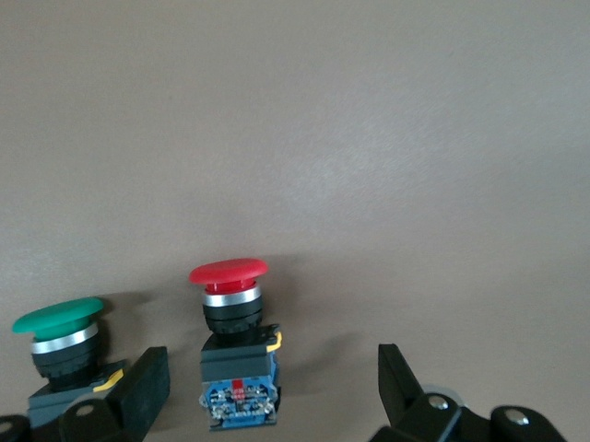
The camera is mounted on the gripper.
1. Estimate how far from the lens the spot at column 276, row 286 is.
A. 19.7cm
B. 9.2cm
A
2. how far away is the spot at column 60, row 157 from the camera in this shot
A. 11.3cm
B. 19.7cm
B
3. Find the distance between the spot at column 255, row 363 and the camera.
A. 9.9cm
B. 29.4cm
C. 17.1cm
C
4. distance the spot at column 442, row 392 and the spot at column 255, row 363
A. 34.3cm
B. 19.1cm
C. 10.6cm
C
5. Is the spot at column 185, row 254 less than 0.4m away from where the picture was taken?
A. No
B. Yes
B
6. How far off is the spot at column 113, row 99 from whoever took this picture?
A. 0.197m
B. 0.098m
A
